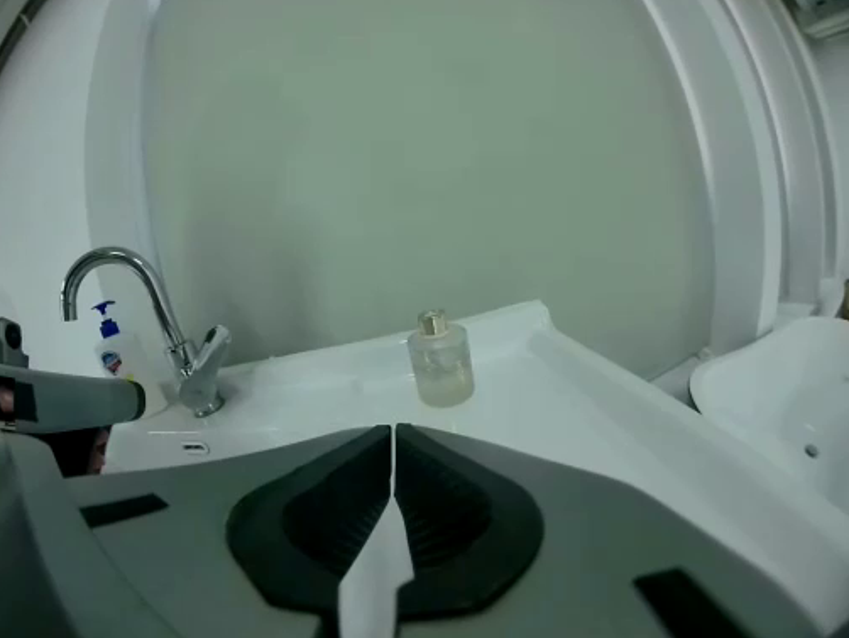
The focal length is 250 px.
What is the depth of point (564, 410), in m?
0.205
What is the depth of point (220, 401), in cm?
31.8
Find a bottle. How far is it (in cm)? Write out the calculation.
Location: (440, 363)
Edge pixels: (411, 363), (469, 352)
Apparent span = sqrt((469 - 411)**2 + (363 - 352)**2) = 59 px
True span ~ 6.3 cm
Distance = focal length * true span / apparent span = 250 * 6.3 / 59 = 26.7 cm
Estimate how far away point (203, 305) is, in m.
0.480
